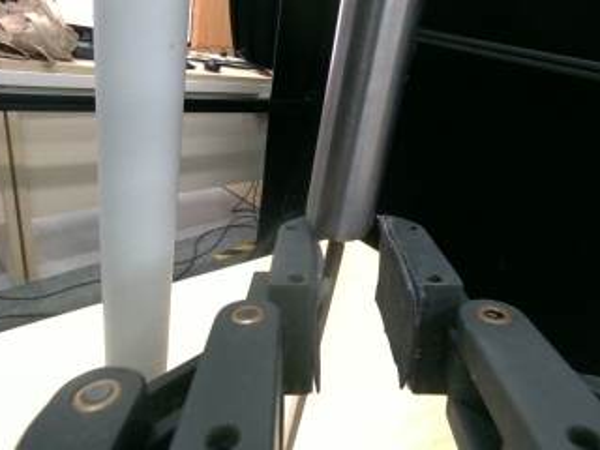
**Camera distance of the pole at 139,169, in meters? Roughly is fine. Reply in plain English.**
The camera sees the pole at 139,169 at a depth of 0.10 m.

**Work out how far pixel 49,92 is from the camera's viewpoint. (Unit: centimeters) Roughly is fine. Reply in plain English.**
Along the camera's viewing axis, pixel 49,92 is 87 cm out.

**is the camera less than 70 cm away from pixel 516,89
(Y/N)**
N.

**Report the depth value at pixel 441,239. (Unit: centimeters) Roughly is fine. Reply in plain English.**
Pixel 441,239 has a depth from the camera of 135 cm.

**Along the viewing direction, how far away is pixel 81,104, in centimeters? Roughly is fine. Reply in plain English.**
The distance between the lens and pixel 81,104 is 90 cm.

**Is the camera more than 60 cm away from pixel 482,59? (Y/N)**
Y.

